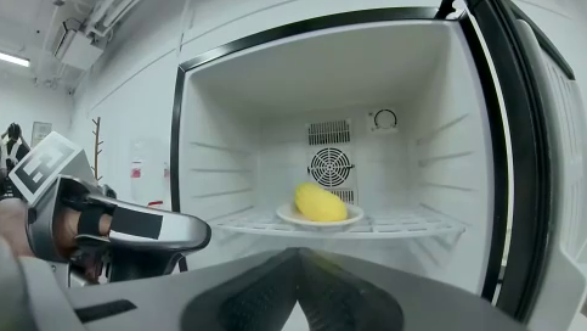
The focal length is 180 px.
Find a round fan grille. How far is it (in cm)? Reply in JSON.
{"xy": [331, 166], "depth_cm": 37.1}
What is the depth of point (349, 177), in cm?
36.2
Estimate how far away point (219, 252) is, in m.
0.278
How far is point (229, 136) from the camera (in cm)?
33.0
